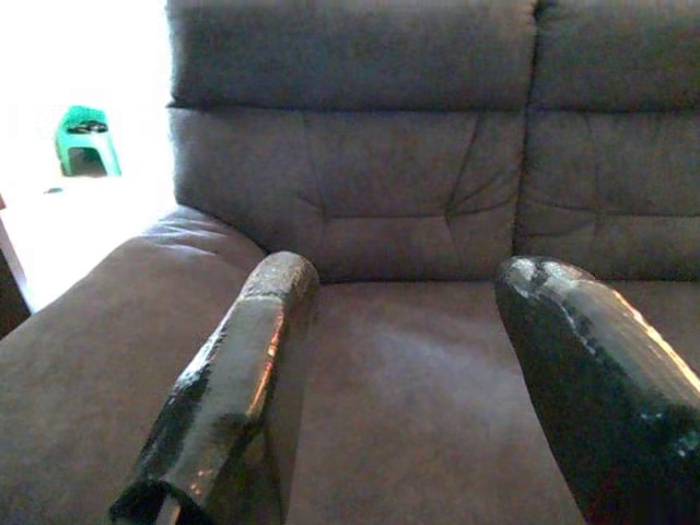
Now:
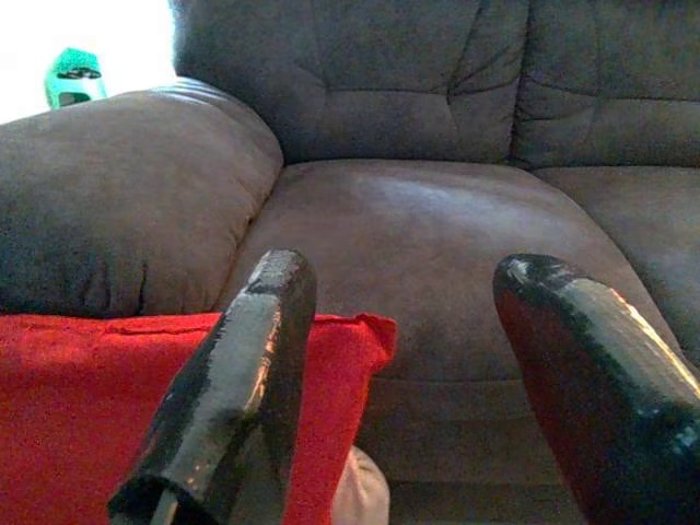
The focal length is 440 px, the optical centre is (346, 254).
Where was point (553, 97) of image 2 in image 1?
[553, 214]
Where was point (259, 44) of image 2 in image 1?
[257, 178]
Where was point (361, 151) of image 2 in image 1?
[360, 275]
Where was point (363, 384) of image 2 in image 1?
out of view
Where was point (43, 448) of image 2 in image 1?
out of view
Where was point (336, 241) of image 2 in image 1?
[334, 435]
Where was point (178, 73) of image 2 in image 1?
[179, 202]
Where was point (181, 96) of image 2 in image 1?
[179, 248]
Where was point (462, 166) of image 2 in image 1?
[461, 295]
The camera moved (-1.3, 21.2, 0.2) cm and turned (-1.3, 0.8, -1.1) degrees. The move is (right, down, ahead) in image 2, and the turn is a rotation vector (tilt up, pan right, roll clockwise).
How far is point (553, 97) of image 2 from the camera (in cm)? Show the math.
In image 1: (553, 214)
Lens distortion: small
With the camera's turn undone = (553, 214) rotated by (1.3, -0.8, 1.1) degrees = (547, 208)
Shift in y = 208 - 97 = 111 px
Pixels from centre = 208 - 254 = -46 px
Depth = (focal length * move down - pixels from centre * move ahead) / shift = (440 * 21.2 - (-46) * 0.2) / 111 = (9328 - (-9.2)) / 111 = 9337.2 / 111 = 84.1 cm
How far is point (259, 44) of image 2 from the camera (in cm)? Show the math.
In image 1: (257, 178)
Lens distortion: small
With the camera's turn undone = (257, 178) rotated by (1.3, -0.8, 1.1) degrees = (252, 166)
Shift in y = 166 - 44 = 122 px
Pixels from centre = 166 - 254 = -88 px
Depth = (focal length * move down - pixels from centre * move ahead) / shift = (440 * 21.2 - (-88) * 0.2) / 122 = (9328 - (-17.6)) / 122 = 9345.6 / 122 = 76.6 cm
